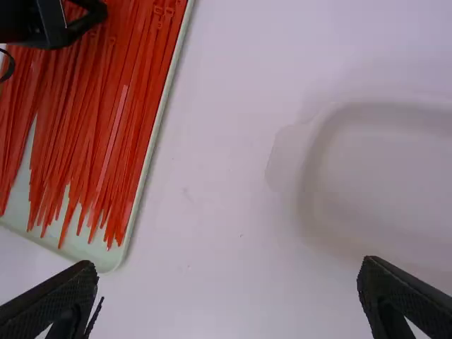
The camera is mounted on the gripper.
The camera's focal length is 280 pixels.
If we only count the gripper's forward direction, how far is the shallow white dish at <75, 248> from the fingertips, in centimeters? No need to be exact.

around 20 centimeters

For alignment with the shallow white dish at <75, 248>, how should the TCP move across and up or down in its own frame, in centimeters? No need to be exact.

19 centimeters left, 16 centimeters down

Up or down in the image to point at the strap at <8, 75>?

up

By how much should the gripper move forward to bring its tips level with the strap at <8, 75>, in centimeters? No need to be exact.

around 32 centimeters

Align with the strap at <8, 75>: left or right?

left

